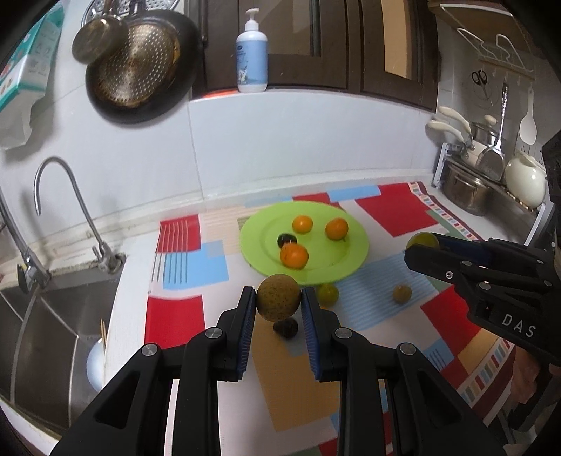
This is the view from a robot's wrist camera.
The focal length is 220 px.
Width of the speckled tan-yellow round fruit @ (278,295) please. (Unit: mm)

23 millimeters.

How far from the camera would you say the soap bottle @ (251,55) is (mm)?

283 millimeters.

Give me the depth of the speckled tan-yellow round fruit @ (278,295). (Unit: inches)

4.2 inches.

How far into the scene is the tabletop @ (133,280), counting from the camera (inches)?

11.9 inches.

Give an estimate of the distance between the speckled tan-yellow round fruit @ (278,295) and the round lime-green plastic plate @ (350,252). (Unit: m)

0.250 meters.

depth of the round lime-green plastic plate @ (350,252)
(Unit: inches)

12.9 inches.

